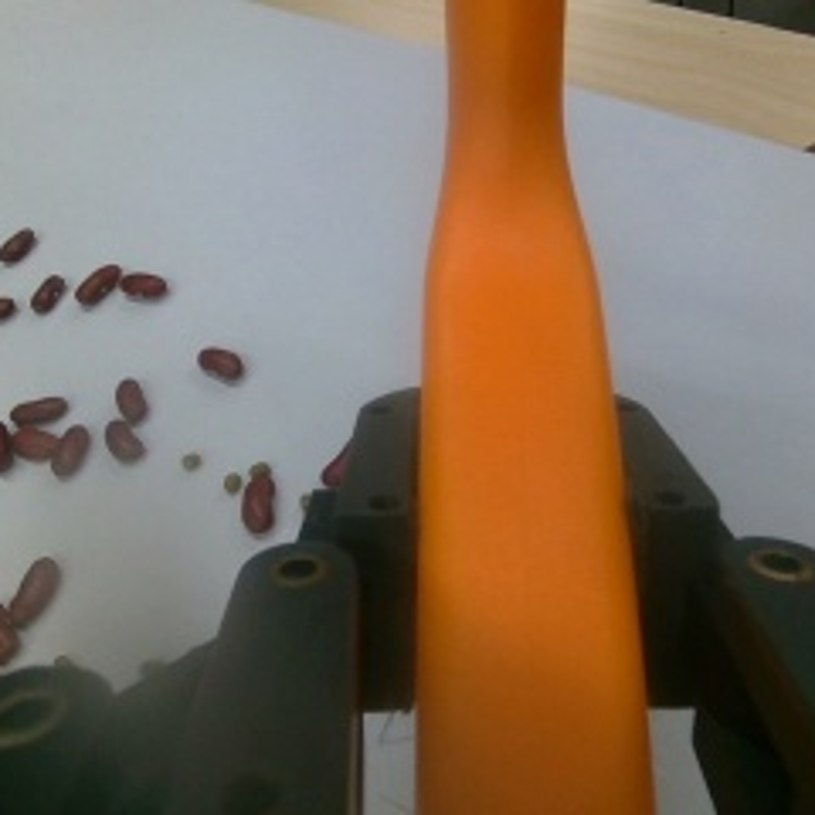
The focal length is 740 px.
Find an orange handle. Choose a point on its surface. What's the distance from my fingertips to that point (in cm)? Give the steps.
Where the fingertips would meet: at (491, 449), depth ≈ 11.2 cm
Orange handle: at (528, 667), depth ≈ 7.0 cm
Ahead = object depth - fingertip depth = 7.0 - 11.2 = -4.2 cm
Right of the fingertips ≈ 0.0 cm
Down from the fingertips ≈ 1.8 cm
Total distance = sqrt(ahead^2 + right^2 + down^2) = sqrt((-4.2)^2 + 0.0^2 + 1.8^2) = 4.6 cm
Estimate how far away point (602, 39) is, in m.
0.329
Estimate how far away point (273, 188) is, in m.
0.264
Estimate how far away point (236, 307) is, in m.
0.234
